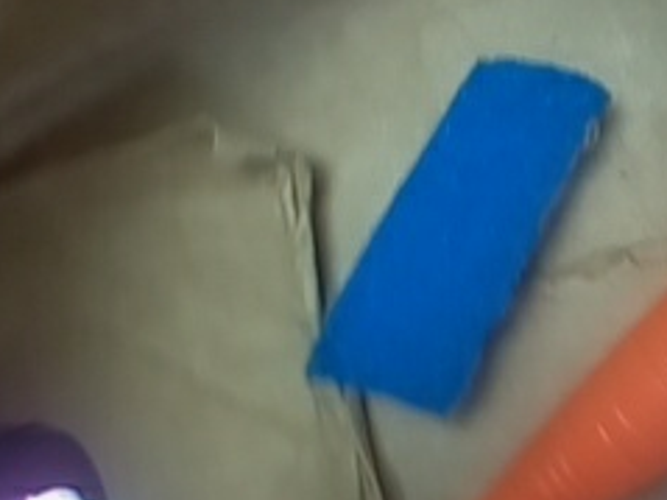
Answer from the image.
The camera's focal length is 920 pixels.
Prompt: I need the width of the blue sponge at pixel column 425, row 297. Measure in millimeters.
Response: 27 millimeters.

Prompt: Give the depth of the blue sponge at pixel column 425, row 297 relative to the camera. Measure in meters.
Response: 0.169 meters.

